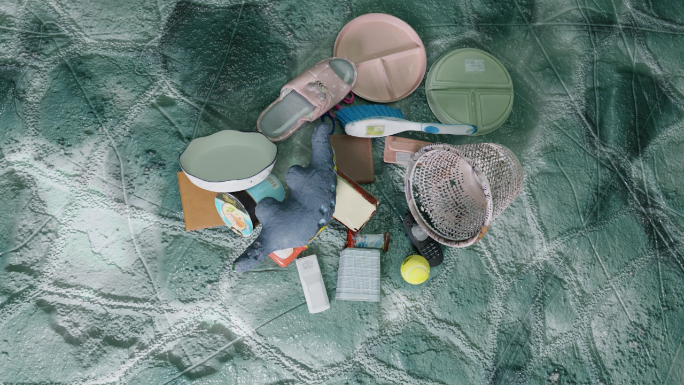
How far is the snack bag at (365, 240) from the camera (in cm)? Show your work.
Edges: (346, 237), (389, 242)
Physical size: about 9.7 cm
Size in pixels = sqrt((389 - 346)^2 + (242 - 237)^2) = 43 px
Focal length: about 490 px
Depth = focal length * physical size / size in pixels = 490 * 9.7 / 43 = 110.5 cm
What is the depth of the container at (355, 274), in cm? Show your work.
Edges: (357, 248), (357, 300)
Physical size: about 11.5 cm
Size in pixels = 300 - 248 = 52 px
Depth = focal length * physical size / size in pixels = 490 * 11.5 / 52 = 108.4 cm
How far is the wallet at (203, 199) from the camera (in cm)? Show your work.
Edges: (182, 171), (192, 230)
Physical size: about 13.1 cm
Size in pixels = sqrt((192 - 182)^2 + (230 - 171)^2) = 60 px
Depth = focal length * physical size / size in pixels = 490 * 13.1 / 60 = 107.0 cm
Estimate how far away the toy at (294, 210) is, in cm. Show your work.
Edges: (330, 144), (233, 270)
Physical size: about 32.3 cm
Size in pixels = sqrt((330 - 233)^2 + (270 - 144)^2) = 159 px
Depth = focal length * physical size / size in pixels = 490 * 32.3 / 159 = 99.5 cm
